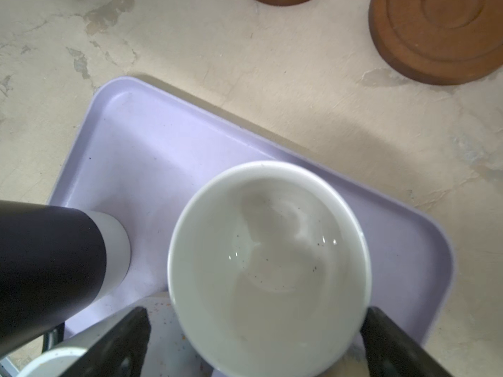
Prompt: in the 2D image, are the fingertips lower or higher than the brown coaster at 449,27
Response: Lower.

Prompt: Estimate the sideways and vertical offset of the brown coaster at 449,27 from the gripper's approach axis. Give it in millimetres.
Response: Right: 141 millimetres, up: 106 millimetres.

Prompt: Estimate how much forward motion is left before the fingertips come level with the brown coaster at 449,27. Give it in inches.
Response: 5.4 inches.

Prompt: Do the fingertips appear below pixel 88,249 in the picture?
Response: Yes.

